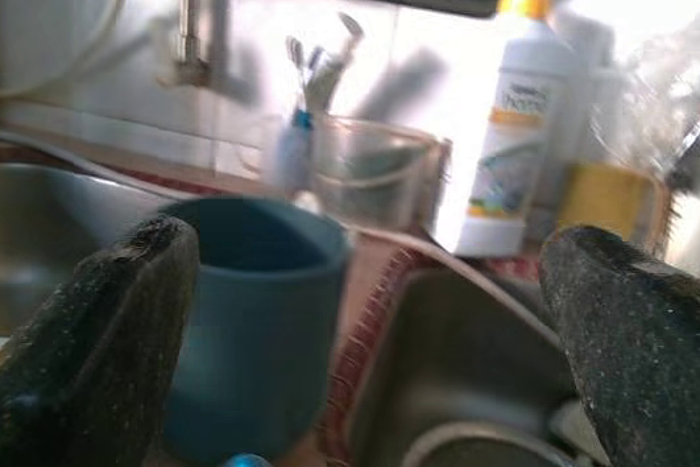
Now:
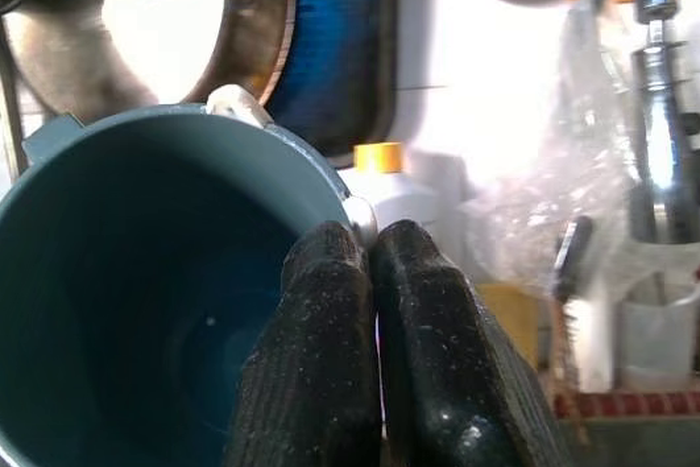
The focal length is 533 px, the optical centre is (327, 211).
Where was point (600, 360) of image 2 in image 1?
[693, 264]
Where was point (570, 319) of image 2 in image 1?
[674, 215]
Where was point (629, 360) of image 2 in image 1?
out of view
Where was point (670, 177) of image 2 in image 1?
out of view
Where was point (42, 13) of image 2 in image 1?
out of view
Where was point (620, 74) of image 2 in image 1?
out of view
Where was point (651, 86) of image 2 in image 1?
out of view
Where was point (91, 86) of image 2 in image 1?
out of view
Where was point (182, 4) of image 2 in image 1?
out of view
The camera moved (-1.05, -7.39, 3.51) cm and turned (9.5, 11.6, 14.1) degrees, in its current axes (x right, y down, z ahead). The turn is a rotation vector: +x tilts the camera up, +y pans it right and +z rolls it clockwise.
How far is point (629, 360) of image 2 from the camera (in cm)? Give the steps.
Match in image 1: out of view, so can't triangulate
Depth ≈ 46.3 cm
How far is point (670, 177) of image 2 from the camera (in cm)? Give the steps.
Match in image 1: out of view, so can't triangulate
Depth ≈ 30.2 cm
